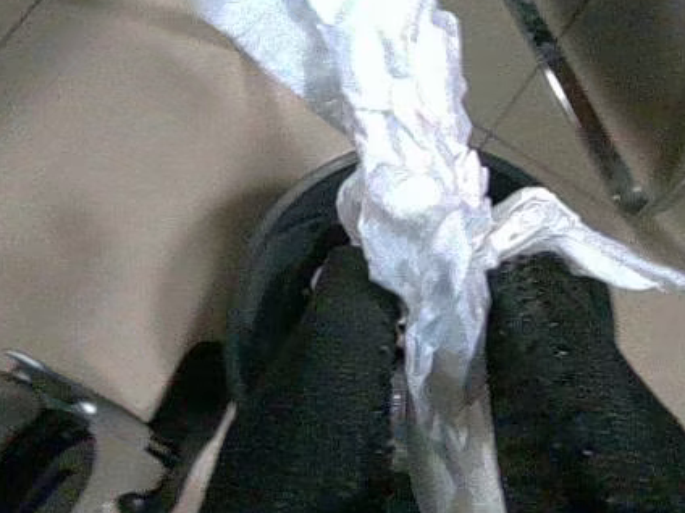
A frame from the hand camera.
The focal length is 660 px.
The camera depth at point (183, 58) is 72.7 centimetres.
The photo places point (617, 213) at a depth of 63.9 centimetres.
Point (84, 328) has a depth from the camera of 69.2 centimetres.
